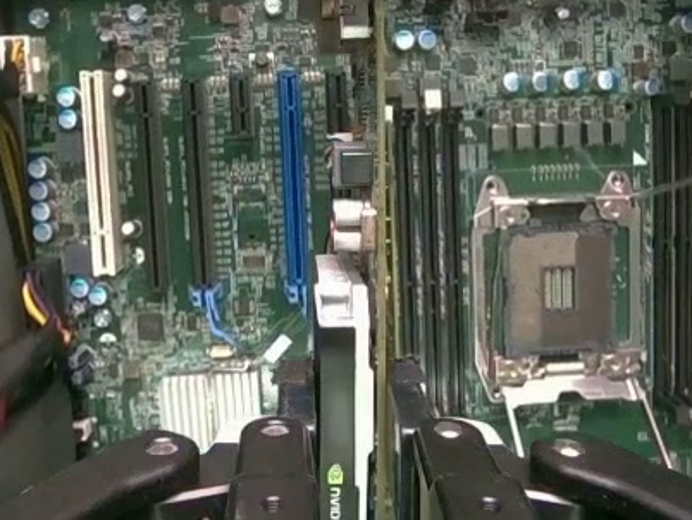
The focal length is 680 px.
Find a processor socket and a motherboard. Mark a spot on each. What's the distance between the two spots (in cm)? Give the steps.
Processor socket: pixel (558, 286), depth ≈ 30.3 cm
Motherboard: pixel (243, 217), depth ≈ 29.8 cm
Gap in the image plane ≈ 14.4 cm
Depth gap = 30.3 - 29.8 = 0.5 cm
Straight-line distance = √(gap in the image plane² + depth gap²) = √(14.4² + 0.5²) = 14.4 cm
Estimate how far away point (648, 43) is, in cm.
29.7
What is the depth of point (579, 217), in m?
0.300
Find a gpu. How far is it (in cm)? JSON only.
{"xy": [339, 431], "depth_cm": 13.8}
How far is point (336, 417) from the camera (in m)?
0.138
